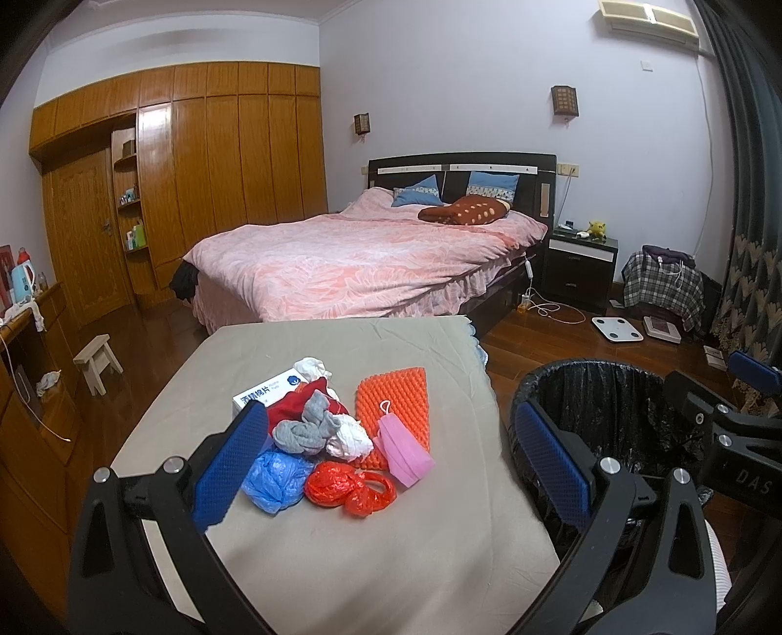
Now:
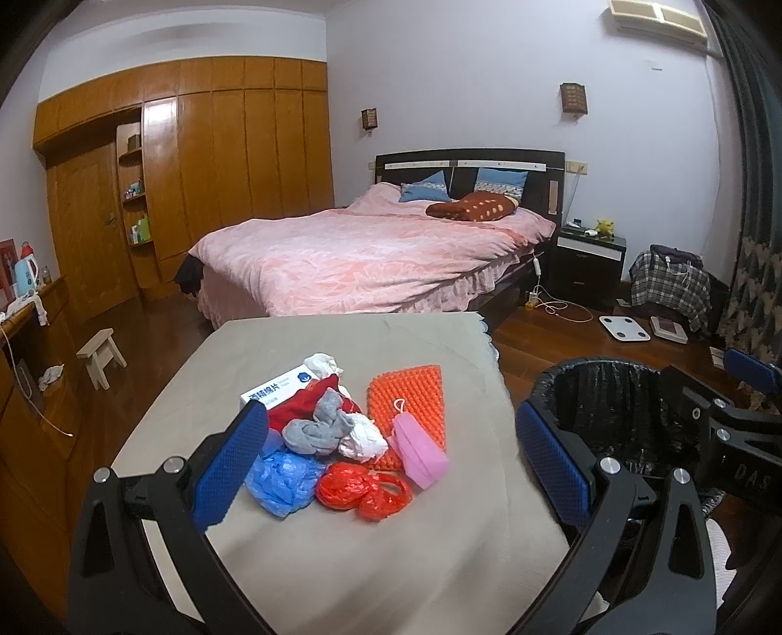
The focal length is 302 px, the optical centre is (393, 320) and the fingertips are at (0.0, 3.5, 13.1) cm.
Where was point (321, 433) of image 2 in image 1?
[309, 433]
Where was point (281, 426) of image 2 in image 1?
[271, 427]
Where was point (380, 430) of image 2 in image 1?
[366, 430]
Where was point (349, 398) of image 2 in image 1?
[337, 400]
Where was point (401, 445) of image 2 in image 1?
[386, 445]
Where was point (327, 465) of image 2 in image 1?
[315, 464]
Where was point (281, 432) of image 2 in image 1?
[271, 432]
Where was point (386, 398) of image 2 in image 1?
[373, 400]
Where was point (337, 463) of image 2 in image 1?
[325, 462]
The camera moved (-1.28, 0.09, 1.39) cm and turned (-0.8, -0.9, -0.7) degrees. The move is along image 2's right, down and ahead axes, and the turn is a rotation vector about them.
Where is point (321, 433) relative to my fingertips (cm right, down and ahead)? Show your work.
In image 1: (309, 433)
Lens distortion: small
With the camera's turn undone = (309, 433) rotated by (0.8, 0.9, 0.7) degrees = (313, 427)
Parallax in x = 313 - 321 = -8 px, too small to triangulate
Depth ≈ 27.2 cm
Right of the camera ≈ -7.0 cm
Down from the camera ≈ 10.9 cm
From the fingertips = (right, down, depth) - fingertips = (-7.0, 10.9, 27.2) - (0.0, 3.5, 13.1) = (-7.0, 7.4, 14.1) cm
Between the fingers? no
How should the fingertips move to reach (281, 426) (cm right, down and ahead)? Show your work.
In image 1: (271, 427)
Lens distortion: too large to triangulate
Depth ≈ 28.0 cm
Right of the camera ≈ -11.5 cm
Down from the camera ≈ 10.9 cm
From the fingertips = (right, down, depth) - fingertips = (-11.5, 10.9, 28.0) - (0.0, 3.5, 13.1) = (-11.5, 7.4, 14.9) cm
Between the fingers? no
